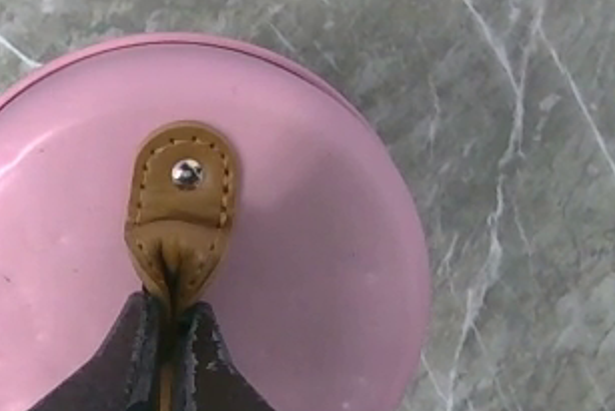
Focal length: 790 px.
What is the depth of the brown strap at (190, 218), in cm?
14.9
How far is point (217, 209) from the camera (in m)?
0.147
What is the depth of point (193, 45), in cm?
15.5
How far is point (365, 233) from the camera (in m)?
0.156
